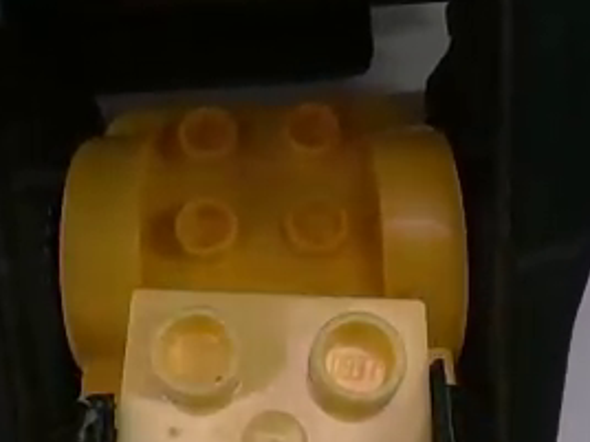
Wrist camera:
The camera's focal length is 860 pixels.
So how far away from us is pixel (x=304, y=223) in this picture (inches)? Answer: roughly 4.6 in
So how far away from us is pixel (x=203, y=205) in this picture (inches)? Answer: roughly 4.5 in
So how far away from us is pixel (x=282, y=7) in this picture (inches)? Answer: roughly 5.4 in
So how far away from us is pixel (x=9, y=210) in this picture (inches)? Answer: roughly 4.0 in
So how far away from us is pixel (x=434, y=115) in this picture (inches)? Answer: roughly 5.3 in
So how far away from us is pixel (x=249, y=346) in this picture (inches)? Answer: roughly 3.8 in
